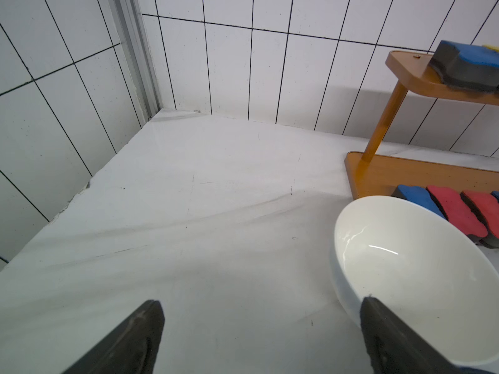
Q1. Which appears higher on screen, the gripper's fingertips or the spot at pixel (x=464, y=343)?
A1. the gripper's fingertips

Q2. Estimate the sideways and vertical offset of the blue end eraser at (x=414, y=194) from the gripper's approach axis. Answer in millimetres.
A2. right 189, then down 31

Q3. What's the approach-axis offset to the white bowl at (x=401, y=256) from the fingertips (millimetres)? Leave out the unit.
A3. 85

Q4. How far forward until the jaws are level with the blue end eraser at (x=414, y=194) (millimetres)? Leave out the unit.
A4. 158

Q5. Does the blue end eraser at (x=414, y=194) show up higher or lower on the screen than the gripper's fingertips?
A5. higher

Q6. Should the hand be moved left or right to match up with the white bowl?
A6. right

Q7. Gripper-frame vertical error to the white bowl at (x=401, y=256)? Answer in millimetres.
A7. down 53

